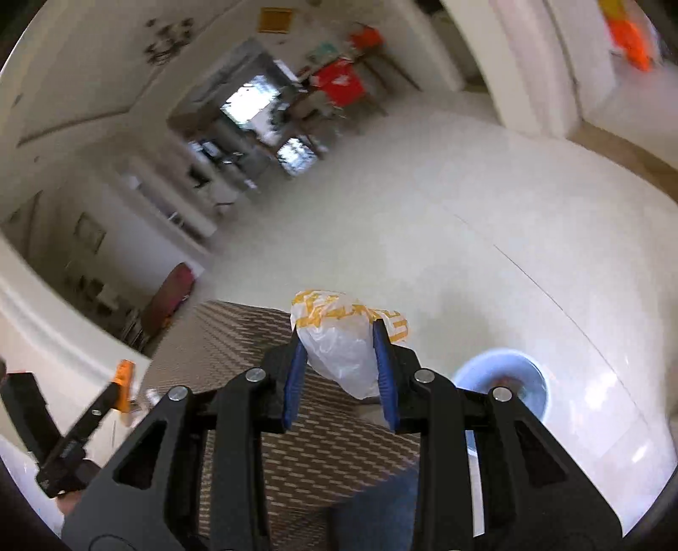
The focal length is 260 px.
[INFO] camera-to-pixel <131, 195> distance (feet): 10.0
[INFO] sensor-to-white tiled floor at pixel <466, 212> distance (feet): 4.4
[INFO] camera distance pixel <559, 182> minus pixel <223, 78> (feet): -10.3
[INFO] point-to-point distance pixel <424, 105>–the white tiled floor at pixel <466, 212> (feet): 6.6
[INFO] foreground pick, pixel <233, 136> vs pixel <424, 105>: pixel <424, 105>
